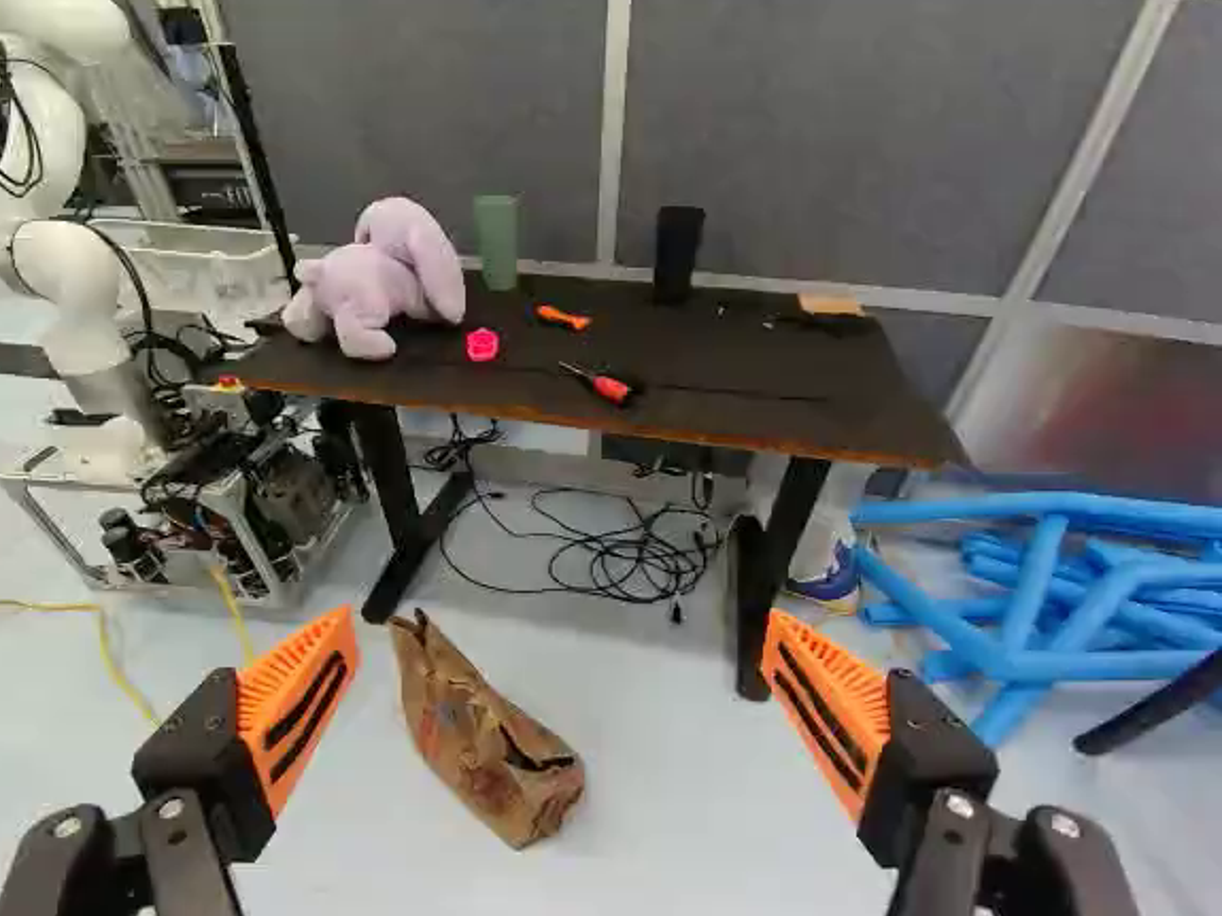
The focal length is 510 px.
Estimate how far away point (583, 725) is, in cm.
102.5
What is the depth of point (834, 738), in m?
0.14
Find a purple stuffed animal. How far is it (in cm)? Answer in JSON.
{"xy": [375, 285], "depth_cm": 78.3}
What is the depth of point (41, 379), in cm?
217.3
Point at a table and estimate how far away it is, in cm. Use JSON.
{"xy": [755, 392], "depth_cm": 75.4}
